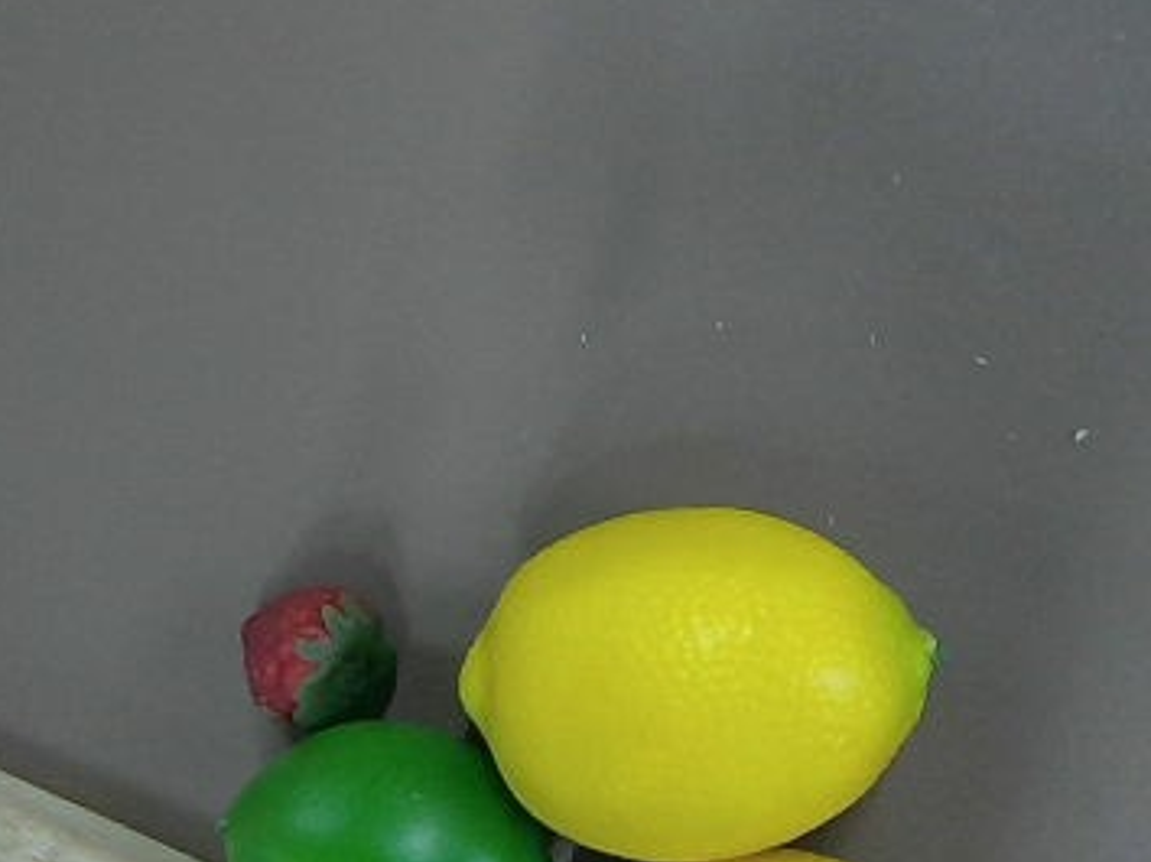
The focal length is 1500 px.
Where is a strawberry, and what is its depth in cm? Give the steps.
Location: (317, 652)
Edge pixels: (249, 671), (389, 642)
Size in the image = √((389 - 249)² + (671 - 642)²) = 143 px
Actual size ≈ 3.1 cm
Depth = focal length × actual size / size in the image = 1500 × 3.1 / 143 = 32.5 cm
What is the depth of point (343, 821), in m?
0.303
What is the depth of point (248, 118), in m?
0.363
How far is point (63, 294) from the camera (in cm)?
37.5
